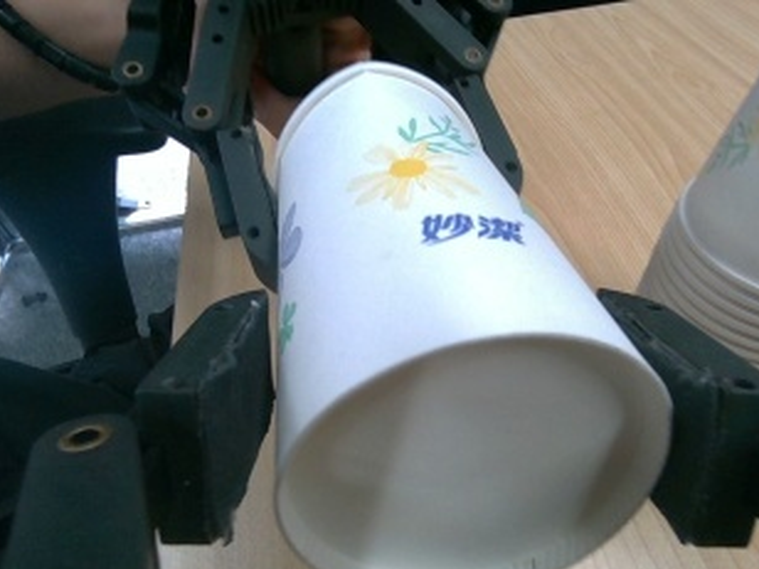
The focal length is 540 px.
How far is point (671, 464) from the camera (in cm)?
7.6
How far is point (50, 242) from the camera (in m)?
0.437
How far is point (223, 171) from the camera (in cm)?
12.8
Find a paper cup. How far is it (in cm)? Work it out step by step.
Position in the image: (474, 415)
Opposite edges: (282, 326), (614, 326)
Size in the image = 614 - 282 = 332 px
True size ~ 4.7 cm
Distance from the camera = focal length * true size / size in the image = 540 * 4.7 / 332 = 7.6 cm
